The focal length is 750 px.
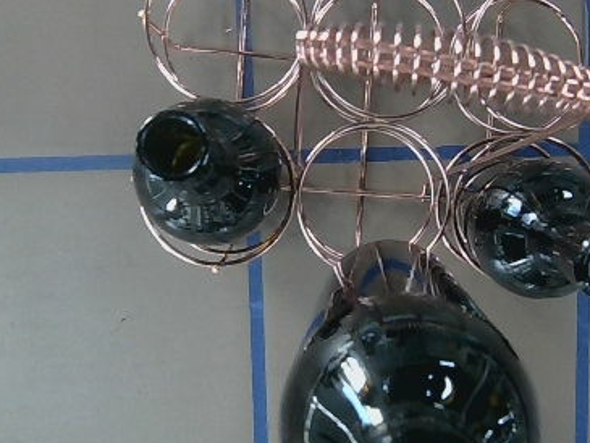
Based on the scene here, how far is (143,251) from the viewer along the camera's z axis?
0.533 meters

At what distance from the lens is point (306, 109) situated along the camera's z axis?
1.704 ft

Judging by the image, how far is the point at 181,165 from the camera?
0.274 meters

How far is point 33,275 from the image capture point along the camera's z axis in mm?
537

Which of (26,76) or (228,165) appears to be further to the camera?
(26,76)

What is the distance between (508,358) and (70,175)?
0.394 meters

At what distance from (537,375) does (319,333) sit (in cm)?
36.2

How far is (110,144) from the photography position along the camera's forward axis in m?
0.529

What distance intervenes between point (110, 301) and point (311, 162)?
171 millimetres

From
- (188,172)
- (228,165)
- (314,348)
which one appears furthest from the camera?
(228,165)

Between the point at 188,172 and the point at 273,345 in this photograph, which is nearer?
the point at 188,172

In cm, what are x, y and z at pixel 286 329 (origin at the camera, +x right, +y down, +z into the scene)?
(-0.6, 7.7, 53.5)

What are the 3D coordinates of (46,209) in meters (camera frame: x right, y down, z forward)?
(-0.169, -0.008, 0.533)

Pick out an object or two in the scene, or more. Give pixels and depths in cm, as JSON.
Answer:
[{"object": "coiled handle", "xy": [458, 60], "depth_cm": 21.2}, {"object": "basket", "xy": [369, 168], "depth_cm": 52.2}, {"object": "bottle", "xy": [409, 405], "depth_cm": 18.9}]

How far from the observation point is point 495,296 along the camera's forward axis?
1.733 feet

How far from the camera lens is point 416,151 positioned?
20.01 inches

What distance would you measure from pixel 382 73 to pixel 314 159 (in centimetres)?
30.7

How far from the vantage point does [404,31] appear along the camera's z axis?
0.515 metres
